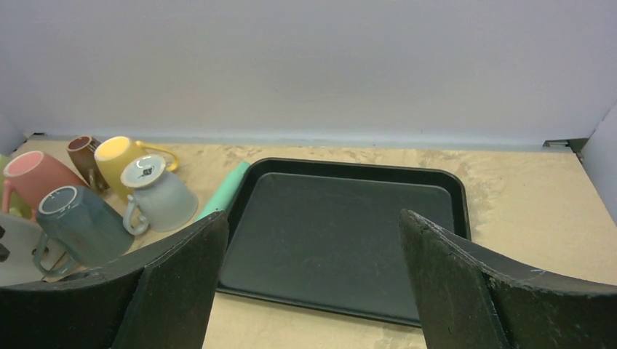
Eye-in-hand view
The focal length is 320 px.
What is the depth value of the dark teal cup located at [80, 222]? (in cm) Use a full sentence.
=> Measured from the camera, the dark teal cup located at [80, 222] is 40.7 cm away.
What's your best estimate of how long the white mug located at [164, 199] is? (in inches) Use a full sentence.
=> The overall length of the white mug located at [164, 199] works out to 4.8 in.
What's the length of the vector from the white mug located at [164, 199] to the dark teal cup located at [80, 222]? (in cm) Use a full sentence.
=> The white mug located at [164, 199] and the dark teal cup located at [80, 222] are 10.4 cm apart.
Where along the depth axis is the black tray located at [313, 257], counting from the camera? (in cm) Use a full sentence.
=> The depth of the black tray located at [313, 257] is 43.2 cm.
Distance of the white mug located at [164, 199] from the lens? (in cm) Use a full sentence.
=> Measured from the camera, the white mug located at [164, 199] is 46.1 cm away.
